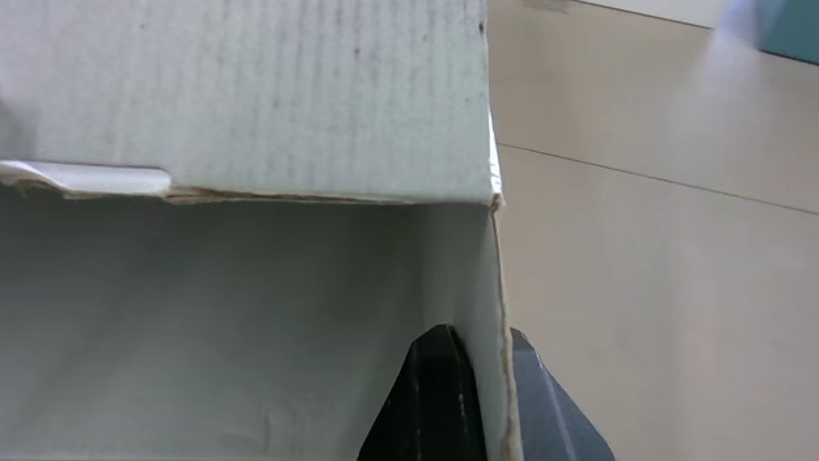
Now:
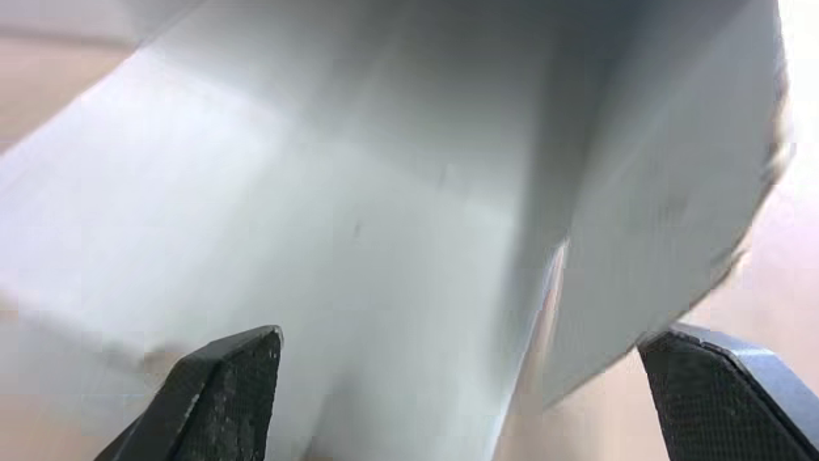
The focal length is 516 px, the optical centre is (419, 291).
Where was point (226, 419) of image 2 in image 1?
on the gripper
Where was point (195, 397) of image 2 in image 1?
on the gripper
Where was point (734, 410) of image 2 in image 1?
on the gripper
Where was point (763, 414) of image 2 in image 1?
on the gripper
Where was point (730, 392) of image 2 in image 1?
on the gripper
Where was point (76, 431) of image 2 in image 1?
out of view
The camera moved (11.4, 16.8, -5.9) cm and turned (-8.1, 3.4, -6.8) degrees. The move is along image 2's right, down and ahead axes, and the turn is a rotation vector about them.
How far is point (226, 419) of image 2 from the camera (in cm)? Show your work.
Match in image 1: it moves with the camera, so can't triangulate
Depth by eye ≈ 7.3 cm
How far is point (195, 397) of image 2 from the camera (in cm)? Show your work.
Match in image 1: it moves with the camera, so can't triangulate
Depth by eye ≈ 6.7 cm
